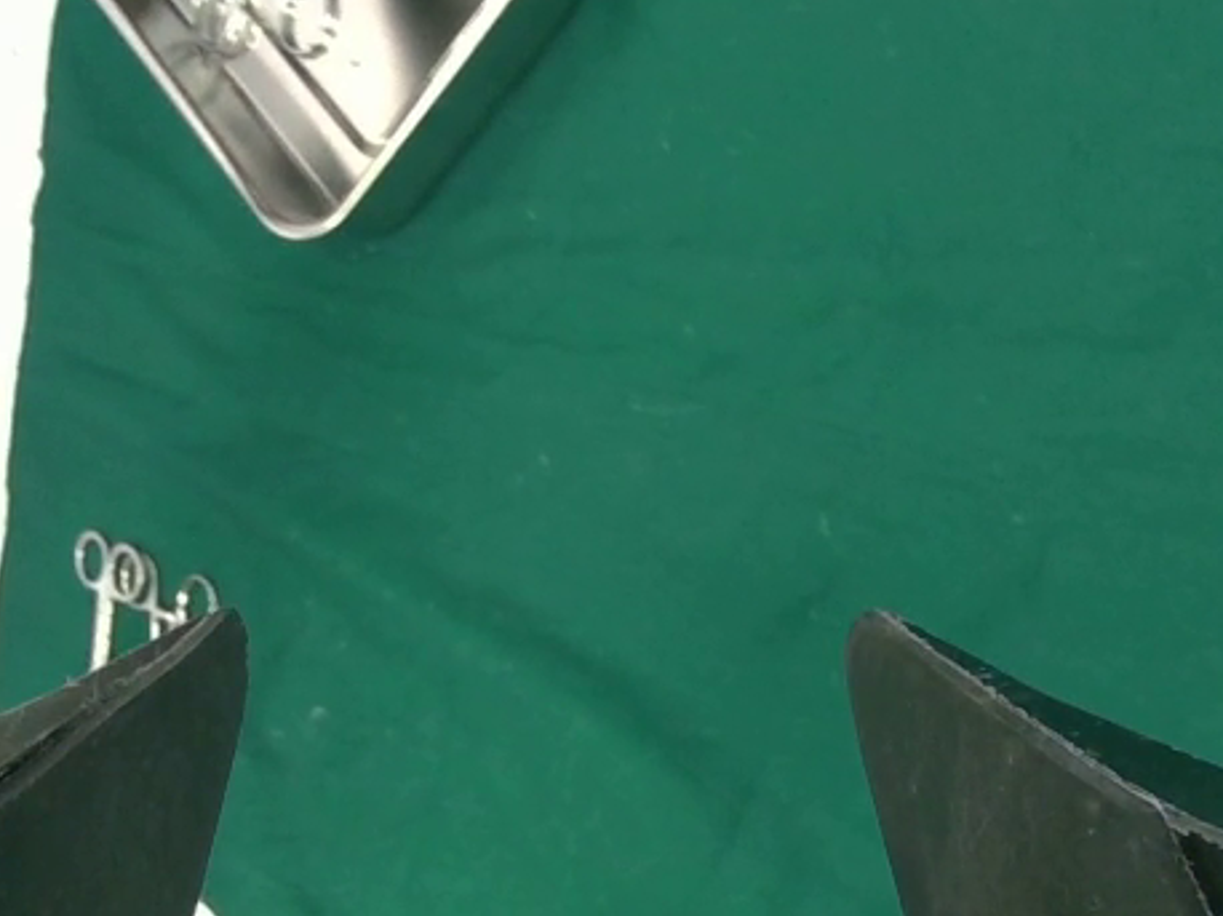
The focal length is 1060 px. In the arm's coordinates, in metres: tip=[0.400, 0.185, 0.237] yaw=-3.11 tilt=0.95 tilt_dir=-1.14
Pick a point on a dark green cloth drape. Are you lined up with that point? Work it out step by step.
Dark green cloth drape: at (917, 247)
Spot straight below the gripper: (877, 548)
Offset right in the image: about 0.014 m
Offset up in the image: about 0.096 m
Image right, in the arm's axes = (cos(yaw), sin(yaw)) = (cos(-3.11), sin(-3.11)) = (-1.000, -0.032)
Image up, in the arm's axes = (-sin(yaw), cos(yaw)) = (0.032, -1.000)
Move = offset right * image right + offset up * image up = 0.014 * (-1.000, -0.032) + 0.096 * (0.032, -1.000) = (-0.011, -0.096) m
Target = tip + move = (0.400, 0.185) + (-0.011, -0.096) = (0.389, 0.089) m
Distance to move = sqrt((-0.011)^2 + (-0.096)^2) = 0.097 m
Lined up (within 0.02 m)? 0.097 >= 0.02, so no
